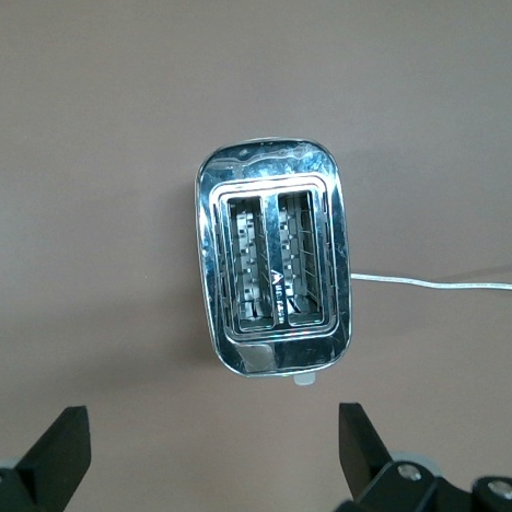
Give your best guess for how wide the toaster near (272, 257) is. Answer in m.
0.15 metres
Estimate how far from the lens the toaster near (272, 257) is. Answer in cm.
44 centimetres
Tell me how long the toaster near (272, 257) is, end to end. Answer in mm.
245 millimetres
